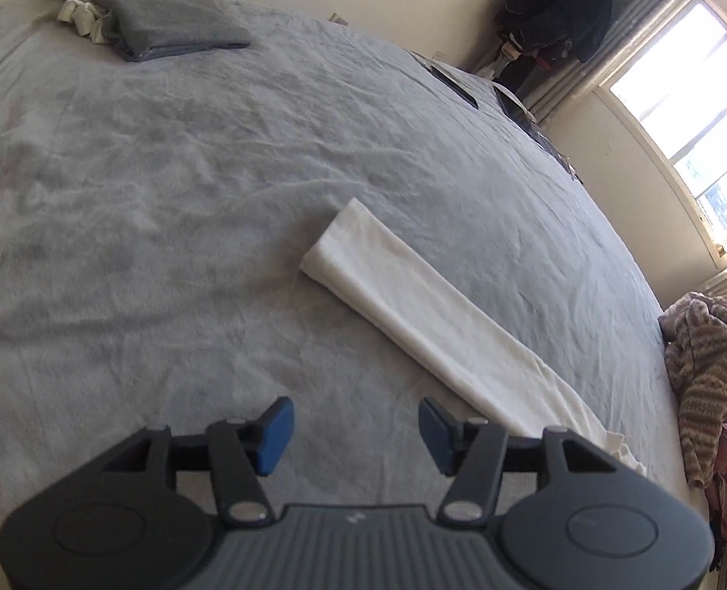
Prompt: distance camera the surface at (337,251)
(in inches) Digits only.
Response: 9.4

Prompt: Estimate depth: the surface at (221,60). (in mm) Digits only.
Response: 323

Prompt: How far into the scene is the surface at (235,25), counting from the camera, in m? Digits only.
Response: 0.346

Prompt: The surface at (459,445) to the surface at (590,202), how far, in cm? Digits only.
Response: 138.2

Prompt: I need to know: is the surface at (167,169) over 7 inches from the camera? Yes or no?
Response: yes

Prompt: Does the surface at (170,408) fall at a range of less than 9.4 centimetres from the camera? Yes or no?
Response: no

